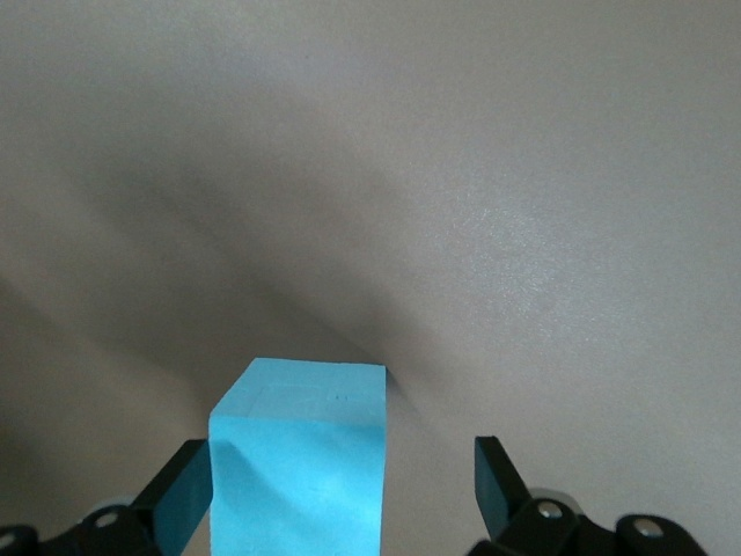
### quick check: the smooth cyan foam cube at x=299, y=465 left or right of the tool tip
left

